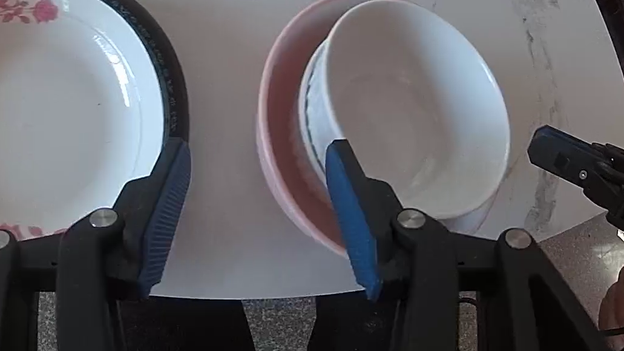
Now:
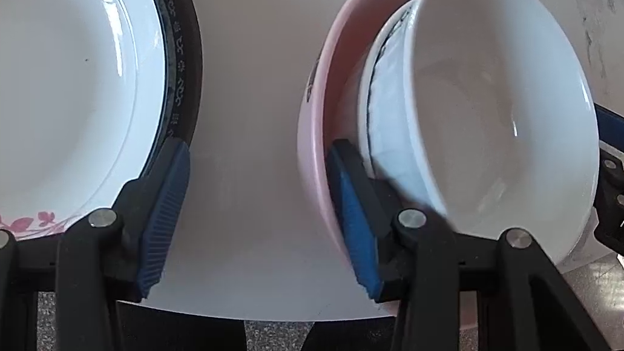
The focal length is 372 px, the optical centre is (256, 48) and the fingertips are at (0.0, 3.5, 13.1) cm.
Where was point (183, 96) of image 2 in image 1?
[177, 123]
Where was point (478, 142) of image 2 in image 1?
[408, 135]
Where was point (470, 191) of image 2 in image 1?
[406, 168]
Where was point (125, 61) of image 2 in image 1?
[131, 103]
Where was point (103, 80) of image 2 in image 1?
[114, 118]
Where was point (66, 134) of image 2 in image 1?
[89, 162]
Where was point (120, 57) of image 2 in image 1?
[126, 100]
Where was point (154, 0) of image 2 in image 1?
[148, 54]
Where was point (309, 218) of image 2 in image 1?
[281, 216]
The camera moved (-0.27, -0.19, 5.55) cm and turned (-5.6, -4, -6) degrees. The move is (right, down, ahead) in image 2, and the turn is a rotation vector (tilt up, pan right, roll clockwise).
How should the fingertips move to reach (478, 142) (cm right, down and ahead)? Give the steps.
In image 1: (408, 135)
Lens distortion: too large to triangulate
Depth ≈ 15.2 cm
Right of the camera ≈ 10.7 cm
Down from the camera ≈ 4.5 cm
Offset = (right, down, depth) - fingertips = (10.7, 4.5, 15.2) - (0.0, 3.5, 13.1) = (10.7, 1.0, 2.1) cm
Between the fingers? no
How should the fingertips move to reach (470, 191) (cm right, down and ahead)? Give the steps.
In image 1: (406, 168)
Lens distortion: too large to triangulate
Depth ≈ 14.1 cm
Right of the camera ≈ 9.8 cm
Down from the camera ≈ 6.6 cm
Offset = (right, down, depth) - fingertips = (9.8, 6.6, 14.1) - (0.0, 3.5, 13.1) = (9.8, 3.1, 1.0) cm
Between the fingers? no
